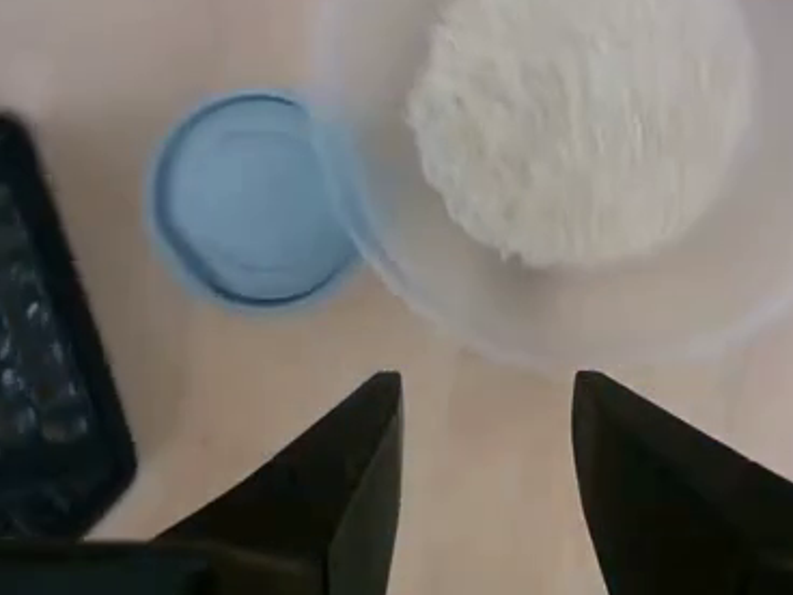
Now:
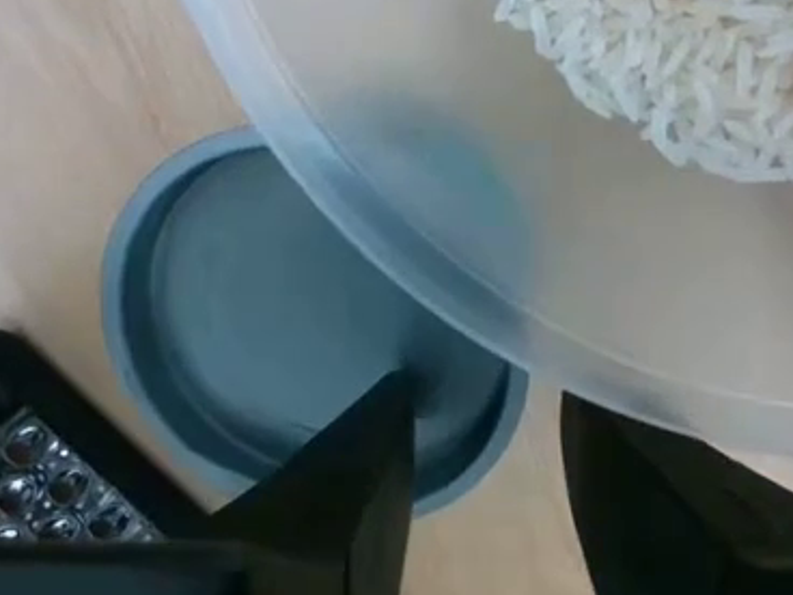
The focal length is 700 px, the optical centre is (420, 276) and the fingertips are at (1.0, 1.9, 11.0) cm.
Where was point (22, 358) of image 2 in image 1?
[23, 147]
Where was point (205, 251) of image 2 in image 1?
[220, 148]
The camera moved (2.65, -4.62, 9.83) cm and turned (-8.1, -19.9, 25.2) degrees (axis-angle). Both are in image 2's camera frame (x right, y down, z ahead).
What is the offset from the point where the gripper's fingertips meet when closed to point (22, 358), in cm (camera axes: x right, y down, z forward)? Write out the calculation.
Same point in image 1: (23, 147)
Lens distortion: small
With the camera's turn undone = (23, 147) rotated by (8.1, 19.9, -25.2) degrees = (256, 182)
Parallax in x = 256 − 22 = 234 px
Pixels from centre = 256 − 420 = -164 px
Depth = (focal length × move right − pixels from centre × move ahead) ÷ parallax = (700 × 2.65 − (-164) × 9.83) ÷ 234 = (1855 − (-1612.12)) ÷ 234 = 3467.12 ÷ 234 = 14.8 cm
Right of the camera = (x − centre x) × depth ÷ focal length = (22 − 420) × 14.8 ÷ 700 = -8.4 cm
Down from the camera = (y − centre y) × depth ÷ focal length = (358 − 276) × 14.8 ÷ 700 = 1.7 cm
Offset = (right, down, depth) − fingertips = (-8.4, 1.7, 14.8) − (1.0, 1.9, 11.0) = (-9.4, -0.2, 3.8) cm
Would the fingertips close on that exact spot? no
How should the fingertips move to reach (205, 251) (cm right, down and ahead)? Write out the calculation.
Same point in image 1: (220, 148)
Lens distortion: small
With the camera's turn undone = (220, 148) rotated by (8.1, 19.9, -25.2) degrees = (403, 98)
Parallax in x = 403 − 205 = 198 px
Pixels from centre = 403 − 420 = -17 px
Depth = (focal length × move right − pixels from centre × move ahead) ÷ parallax = (700 × 2.65 − (-17) × 9.83) ÷ 198 = (1855 − (-167.11)) ÷ 198 = 2022.11 ÷ 198 = 10.2 cm
Right of the camera = (x − centre x) × depth ÷ focal length = (205 − 420) × 10.2 ÷ 700 = -3.1 cm
Down from the camera = (y − centre y) × depth ÷ focal length = (251 − 276) × 10.2 ÷ 700 = -0.4 cm
Offset = (right, down, depth) − fingertips = (-3.1, -0.4, 10.2) − (1.0, 1.9, 11.0) = (-4.1, -2.3, -0.8) cm
Would the fingertips close on that exact spot? no
